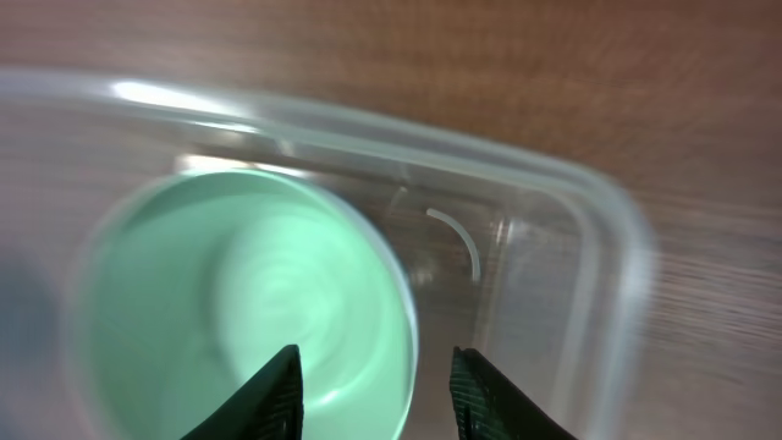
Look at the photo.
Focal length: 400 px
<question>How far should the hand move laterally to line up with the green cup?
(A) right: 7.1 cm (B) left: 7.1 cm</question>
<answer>(B)</answer>
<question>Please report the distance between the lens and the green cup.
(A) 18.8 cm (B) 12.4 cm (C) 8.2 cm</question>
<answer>(A)</answer>
